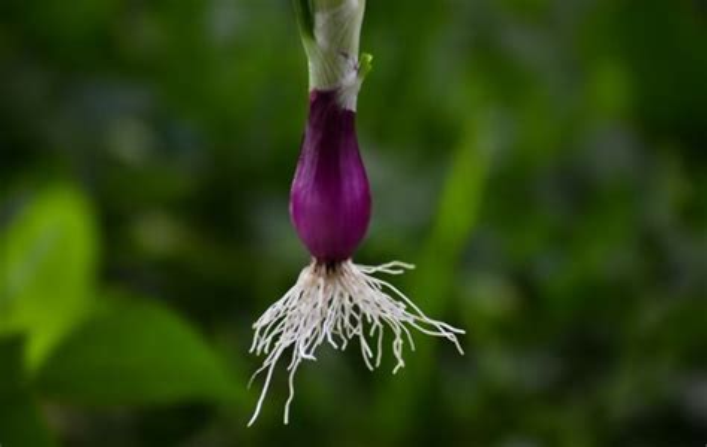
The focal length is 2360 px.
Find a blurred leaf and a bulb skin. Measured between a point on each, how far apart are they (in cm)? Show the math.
Blurred leaf: at (134, 359), depth ≈ 73.7 cm
Bulb skin: at (330, 182), depth ≈ 61.8 cm
Gap across the image ≈ 8.2 cm
Depth gap = 73.7 − 61.8 = 11.9 cm
Straight-line distance = √(gap across the image² + depth gap²) = √(8.2² + 11.9²) = 14.5 cm
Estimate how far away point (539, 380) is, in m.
0.97
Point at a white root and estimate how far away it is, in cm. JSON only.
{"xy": [339, 319], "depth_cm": 67.5}
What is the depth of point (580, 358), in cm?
98.3
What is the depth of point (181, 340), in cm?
72.8
